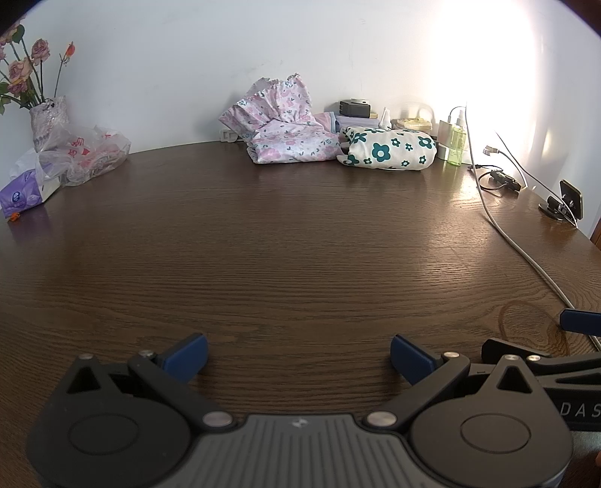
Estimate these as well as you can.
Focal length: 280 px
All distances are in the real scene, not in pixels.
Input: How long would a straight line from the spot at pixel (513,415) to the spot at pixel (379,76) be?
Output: Estimated: 0.724 m.
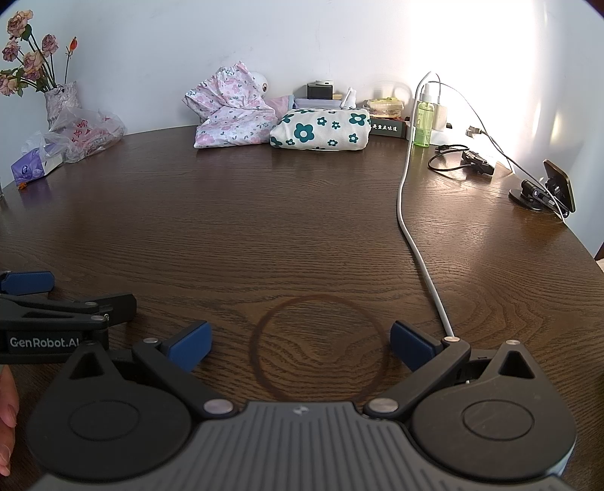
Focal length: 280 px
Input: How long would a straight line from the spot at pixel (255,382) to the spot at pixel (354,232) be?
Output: Estimated: 0.158 m.
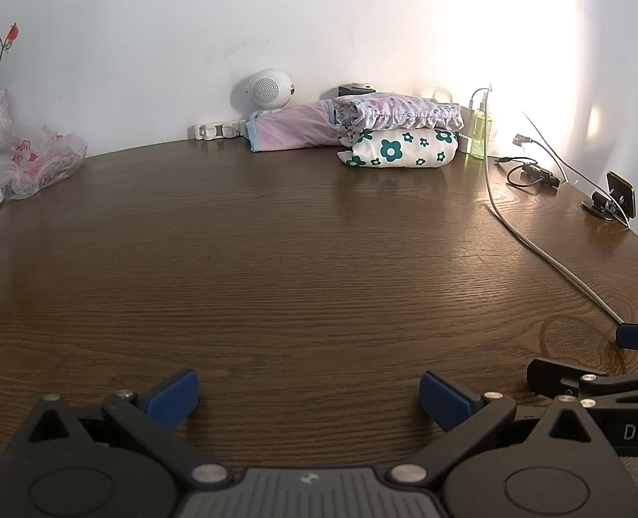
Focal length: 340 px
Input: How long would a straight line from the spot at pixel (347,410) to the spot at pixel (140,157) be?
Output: Estimated: 0.594 m.
